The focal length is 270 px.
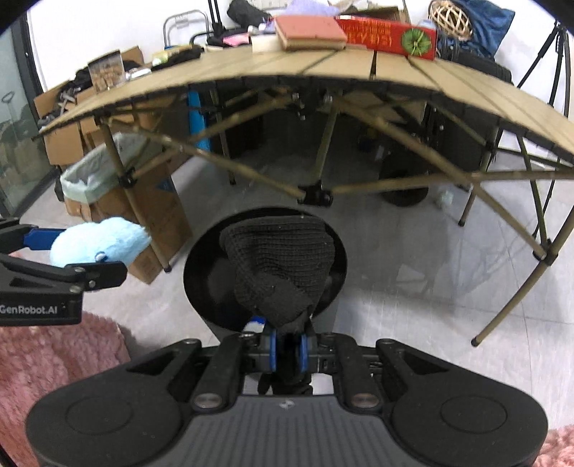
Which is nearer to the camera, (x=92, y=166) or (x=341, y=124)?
(x=92, y=166)

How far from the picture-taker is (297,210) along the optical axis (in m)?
0.408

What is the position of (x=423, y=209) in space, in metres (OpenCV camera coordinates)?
(0.456, -0.170, 0.810)

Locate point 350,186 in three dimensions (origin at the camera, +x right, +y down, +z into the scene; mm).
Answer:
(85, -99, 349)

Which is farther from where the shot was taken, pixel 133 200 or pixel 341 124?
pixel 341 124

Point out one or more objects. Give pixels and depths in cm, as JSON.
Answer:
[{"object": "black knit glove", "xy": [278, 266], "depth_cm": 13.1}]

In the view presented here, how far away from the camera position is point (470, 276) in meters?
0.622

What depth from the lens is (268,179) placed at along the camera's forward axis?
1.198 feet

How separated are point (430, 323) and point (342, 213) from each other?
42.6cm

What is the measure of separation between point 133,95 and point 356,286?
1.949 feet

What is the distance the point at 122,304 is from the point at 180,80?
2.059ft

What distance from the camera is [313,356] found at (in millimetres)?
93

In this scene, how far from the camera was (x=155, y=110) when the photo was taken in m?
0.481

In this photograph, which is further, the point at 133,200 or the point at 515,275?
the point at 515,275

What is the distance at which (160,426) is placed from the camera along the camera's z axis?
42 mm

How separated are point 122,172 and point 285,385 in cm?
54.0

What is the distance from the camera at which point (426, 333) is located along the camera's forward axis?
536 mm

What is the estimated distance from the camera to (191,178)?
1021mm
